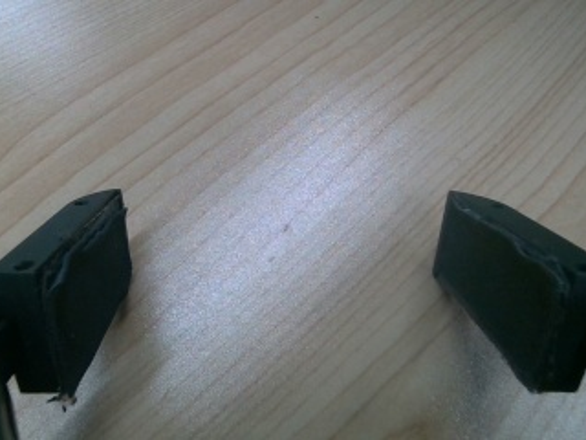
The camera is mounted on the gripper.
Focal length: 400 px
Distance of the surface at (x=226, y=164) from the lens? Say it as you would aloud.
Twelve centimetres

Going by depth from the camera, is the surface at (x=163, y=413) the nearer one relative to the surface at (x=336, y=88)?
Yes

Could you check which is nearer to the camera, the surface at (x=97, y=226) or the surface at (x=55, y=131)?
The surface at (x=97, y=226)

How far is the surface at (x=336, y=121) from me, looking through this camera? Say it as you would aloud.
Thirteen centimetres

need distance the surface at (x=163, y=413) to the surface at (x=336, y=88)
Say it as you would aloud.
Eleven centimetres

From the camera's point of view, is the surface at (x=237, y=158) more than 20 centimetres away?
No

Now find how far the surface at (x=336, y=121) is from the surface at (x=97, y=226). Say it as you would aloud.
Eight centimetres

